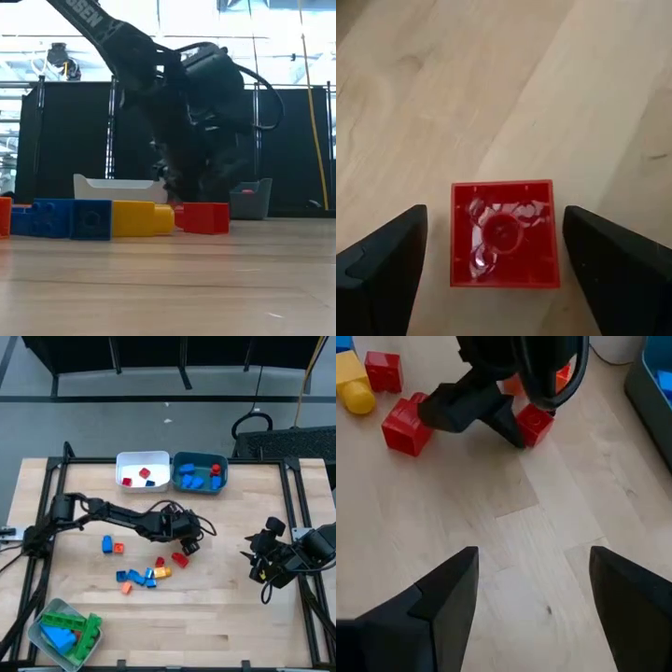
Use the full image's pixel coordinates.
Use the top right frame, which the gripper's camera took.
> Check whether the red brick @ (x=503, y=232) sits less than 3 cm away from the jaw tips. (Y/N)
Y.
